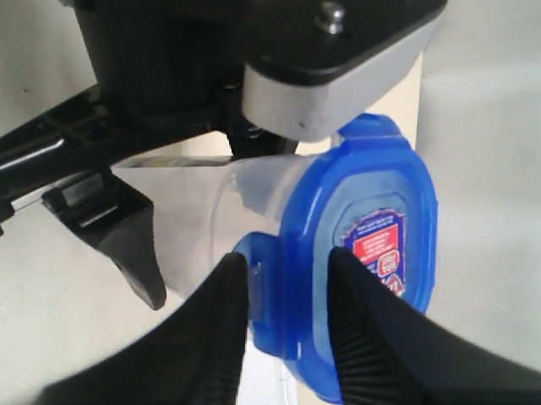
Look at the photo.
[request] Next: the point at (287, 130) or the point at (447, 337), which is closer to the camera?
[reply] The point at (447, 337).
[request] What is the depth value of the point at (30, 40), in centimetres?
[reply] Roughly 20.0cm.
[request] depth of the point at (471, 128)
Give it in centimetres.
[reply] Roughly 49.3cm.
[request] Depth-wise, which is further back, the point at (186, 333) or the point at (512, 314)?
[reply] The point at (512, 314).
[request] distance from the point at (471, 128) to the point at (530, 51), in centimetres?
[reply] Roughly 9.7cm.
